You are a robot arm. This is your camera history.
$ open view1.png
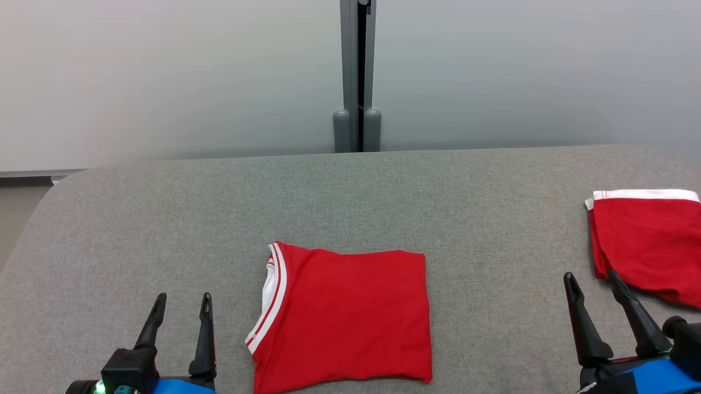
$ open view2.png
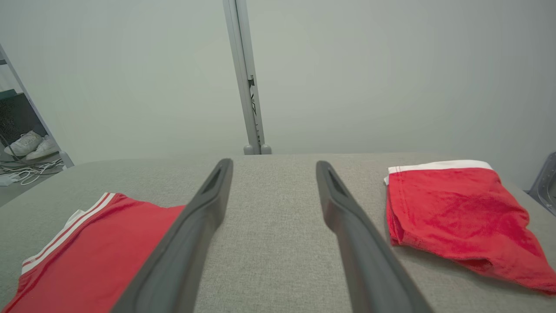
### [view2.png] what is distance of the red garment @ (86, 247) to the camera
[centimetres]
26.9 centimetres

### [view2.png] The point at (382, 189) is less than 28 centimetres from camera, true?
nope

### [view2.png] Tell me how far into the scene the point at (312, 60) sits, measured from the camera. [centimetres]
65.9 centimetres

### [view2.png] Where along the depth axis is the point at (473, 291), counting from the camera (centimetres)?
20.6 centimetres

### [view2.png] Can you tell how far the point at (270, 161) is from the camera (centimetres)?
48.0 centimetres

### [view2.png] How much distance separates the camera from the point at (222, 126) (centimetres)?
83.0 centimetres

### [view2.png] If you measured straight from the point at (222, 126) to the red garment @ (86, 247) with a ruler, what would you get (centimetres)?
60.8 centimetres

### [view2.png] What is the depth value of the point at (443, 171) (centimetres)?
30.5 centimetres

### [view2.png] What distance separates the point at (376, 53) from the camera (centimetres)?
61.7 centimetres

